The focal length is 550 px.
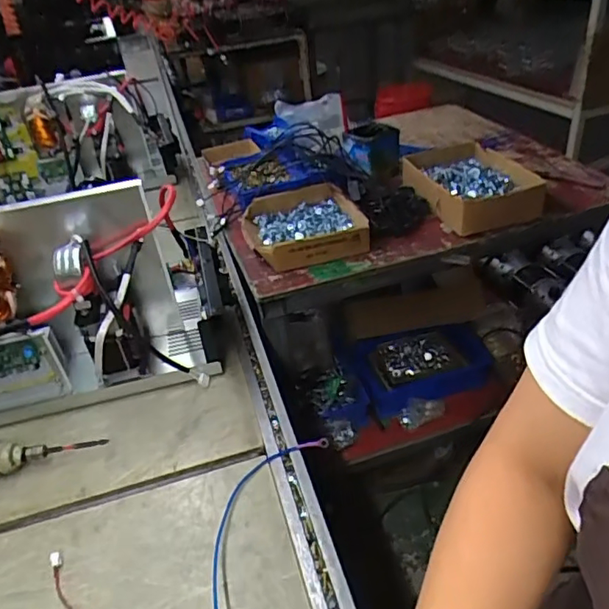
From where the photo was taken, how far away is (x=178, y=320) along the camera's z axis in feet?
2.950

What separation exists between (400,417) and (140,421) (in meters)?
0.688

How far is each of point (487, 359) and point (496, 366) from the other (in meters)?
0.098

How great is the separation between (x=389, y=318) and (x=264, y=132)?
1.805 feet

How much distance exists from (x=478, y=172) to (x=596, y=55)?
134.5 centimetres

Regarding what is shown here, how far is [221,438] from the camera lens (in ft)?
2.298

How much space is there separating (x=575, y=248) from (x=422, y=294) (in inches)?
21.48

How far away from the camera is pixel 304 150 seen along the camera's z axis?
110.4 cm

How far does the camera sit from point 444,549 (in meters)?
0.346

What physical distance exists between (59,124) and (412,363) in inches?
37.59

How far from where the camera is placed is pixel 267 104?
2.726 metres

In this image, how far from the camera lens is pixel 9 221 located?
28.41 inches

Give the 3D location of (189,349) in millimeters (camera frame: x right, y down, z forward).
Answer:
(-178, 70, 847)

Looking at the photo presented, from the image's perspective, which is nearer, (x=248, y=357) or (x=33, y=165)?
(x=248, y=357)

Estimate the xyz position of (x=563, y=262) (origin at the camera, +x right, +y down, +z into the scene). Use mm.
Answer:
(746, -122, 1577)

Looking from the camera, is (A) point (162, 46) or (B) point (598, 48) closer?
(B) point (598, 48)

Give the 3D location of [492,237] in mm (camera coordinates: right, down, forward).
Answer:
(331, -117, 963)

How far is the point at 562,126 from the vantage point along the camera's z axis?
224.5 centimetres

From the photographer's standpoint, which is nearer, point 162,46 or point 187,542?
point 187,542

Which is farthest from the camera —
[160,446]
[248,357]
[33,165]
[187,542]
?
[33,165]

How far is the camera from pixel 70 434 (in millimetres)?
730

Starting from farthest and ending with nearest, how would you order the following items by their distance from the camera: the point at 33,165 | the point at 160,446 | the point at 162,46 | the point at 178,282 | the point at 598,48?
the point at 162,46, the point at 598,48, the point at 33,165, the point at 178,282, the point at 160,446

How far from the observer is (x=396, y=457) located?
4.061ft
